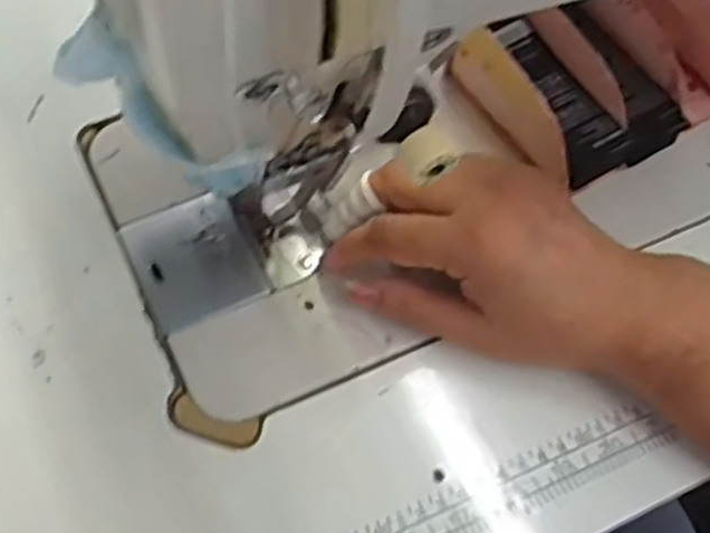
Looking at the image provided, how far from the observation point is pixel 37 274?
378 millimetres

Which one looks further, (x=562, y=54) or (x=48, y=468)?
(x=562, y=54)

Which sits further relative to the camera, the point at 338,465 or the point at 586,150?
the point at 586,150

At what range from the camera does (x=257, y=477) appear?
342mm

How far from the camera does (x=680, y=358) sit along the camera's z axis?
0.334 meters

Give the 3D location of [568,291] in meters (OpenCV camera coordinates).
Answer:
(0.086, 0.011, 0.338)

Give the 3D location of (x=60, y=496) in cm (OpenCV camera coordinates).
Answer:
(-12.5, 9.7, 33.1)

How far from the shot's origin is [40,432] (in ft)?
1.122

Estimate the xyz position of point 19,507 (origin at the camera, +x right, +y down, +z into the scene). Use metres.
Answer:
(-0.141, 0.101, 0.327)

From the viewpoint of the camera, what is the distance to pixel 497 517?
0.338m

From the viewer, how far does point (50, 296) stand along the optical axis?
373mm

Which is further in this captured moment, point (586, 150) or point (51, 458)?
point (586, 150)

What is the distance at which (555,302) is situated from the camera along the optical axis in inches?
13.30

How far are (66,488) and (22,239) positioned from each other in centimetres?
12.7

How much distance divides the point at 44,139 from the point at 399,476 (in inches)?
9.74

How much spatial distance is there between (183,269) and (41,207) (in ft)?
0.266

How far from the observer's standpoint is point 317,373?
36.7 centimetres

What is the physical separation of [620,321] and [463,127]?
157mm

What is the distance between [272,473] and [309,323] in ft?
0.238

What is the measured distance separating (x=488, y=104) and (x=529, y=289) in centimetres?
13.3

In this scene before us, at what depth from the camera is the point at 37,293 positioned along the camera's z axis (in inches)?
14.67
